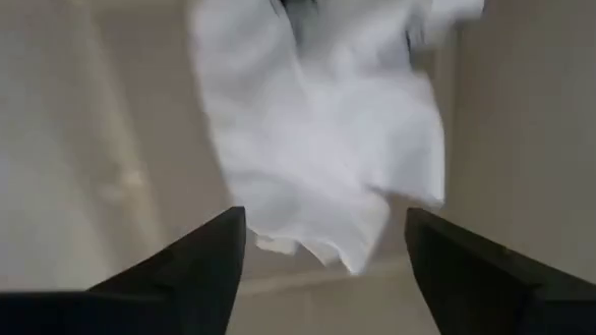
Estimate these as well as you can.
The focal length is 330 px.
Operator: What's the depth of the spot at pixel (x=154, y=317) in this frame? Measure in cm.
Robot: approximately 5cm
Operator: What's the depth of the spot at pixel (x=380, y=148) in this frame? Measure in cm.
Robot: approximately 21cm
Operator: What's the depth of the spot at pixel (x=137, y=271) in this frame? Measure in cm.
Robot: approximately 6cm
Operator: What's the depth of the spot at pixel (x=112, y=38) in this frame? Measure in cm.
Robot: approximately 22cm
